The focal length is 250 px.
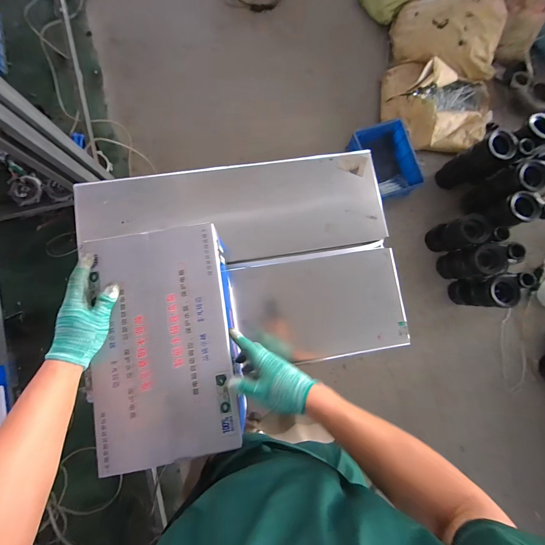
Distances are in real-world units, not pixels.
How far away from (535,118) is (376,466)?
161.1cm

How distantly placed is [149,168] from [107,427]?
4.150ft

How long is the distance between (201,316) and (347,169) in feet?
1.77

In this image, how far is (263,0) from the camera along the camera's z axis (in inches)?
58.57

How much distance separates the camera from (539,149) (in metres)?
1.23

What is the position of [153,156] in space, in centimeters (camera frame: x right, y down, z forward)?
(-65.0, -63.5, 137.2)

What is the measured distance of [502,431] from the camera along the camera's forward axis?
51.05 inches

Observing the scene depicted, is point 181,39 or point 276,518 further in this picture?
point 181,39

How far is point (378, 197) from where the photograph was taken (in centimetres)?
67.6

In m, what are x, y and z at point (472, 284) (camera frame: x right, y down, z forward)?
(0.990, 0.057, 1.244)

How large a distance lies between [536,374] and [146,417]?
190.7 cm

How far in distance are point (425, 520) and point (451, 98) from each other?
191.0 centimetres

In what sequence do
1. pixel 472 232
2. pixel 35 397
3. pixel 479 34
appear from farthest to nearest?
pixel 479 34
pixel 472 232
pixel 35 397

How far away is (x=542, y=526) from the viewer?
1.17 m

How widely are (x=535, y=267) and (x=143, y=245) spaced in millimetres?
1981

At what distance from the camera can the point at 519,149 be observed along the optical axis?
3.689 feet

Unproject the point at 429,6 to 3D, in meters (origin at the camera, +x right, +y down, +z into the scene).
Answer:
(0.822, -1.393, 1.315)

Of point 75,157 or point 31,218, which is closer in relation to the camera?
point 75,157

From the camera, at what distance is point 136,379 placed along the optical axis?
0.42 meters

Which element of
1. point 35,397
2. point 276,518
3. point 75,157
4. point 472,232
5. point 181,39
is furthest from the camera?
point 181,39

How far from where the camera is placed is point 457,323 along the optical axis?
138.0 cm

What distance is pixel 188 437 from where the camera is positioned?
1.355 ft
